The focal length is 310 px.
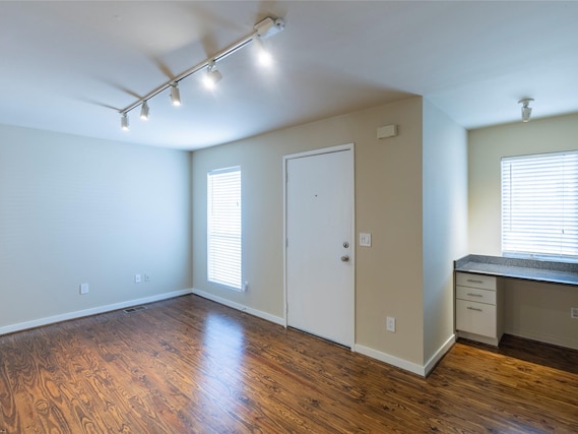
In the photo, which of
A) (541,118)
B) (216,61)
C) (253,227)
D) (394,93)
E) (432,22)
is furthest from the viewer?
(253,227)

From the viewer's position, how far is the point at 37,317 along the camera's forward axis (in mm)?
3987

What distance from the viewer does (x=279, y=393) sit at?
2458mm

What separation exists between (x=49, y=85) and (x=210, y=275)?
3303 millimetres

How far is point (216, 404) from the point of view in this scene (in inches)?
92.6

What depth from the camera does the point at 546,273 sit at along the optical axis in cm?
305

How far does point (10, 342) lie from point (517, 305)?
5721mm

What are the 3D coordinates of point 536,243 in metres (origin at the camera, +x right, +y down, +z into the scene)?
(2.77, 0.30, 3.34)

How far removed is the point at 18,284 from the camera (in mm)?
3873

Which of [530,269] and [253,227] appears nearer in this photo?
[530,269]

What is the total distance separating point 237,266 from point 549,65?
4.02 metres

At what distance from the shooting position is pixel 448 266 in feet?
10.5

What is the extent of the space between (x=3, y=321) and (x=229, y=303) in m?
2.62

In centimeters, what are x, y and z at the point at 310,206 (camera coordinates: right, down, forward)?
(25, -12, 359)

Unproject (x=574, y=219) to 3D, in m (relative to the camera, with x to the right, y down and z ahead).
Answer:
(2.96, 0.02, 3.09)

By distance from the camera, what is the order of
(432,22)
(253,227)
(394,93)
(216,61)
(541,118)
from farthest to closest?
1. (253,227)
2. (541,118)
3. (394,93)
4. (216,61)
5. (432,22)

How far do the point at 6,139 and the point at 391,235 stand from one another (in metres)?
4.51

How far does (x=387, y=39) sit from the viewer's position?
1802mm

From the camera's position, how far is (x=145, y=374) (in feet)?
9.16

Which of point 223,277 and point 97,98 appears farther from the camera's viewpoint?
point 223,277

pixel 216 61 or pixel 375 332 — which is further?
pixel 375 332

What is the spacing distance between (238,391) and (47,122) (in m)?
3.65

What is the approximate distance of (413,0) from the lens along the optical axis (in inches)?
57.5
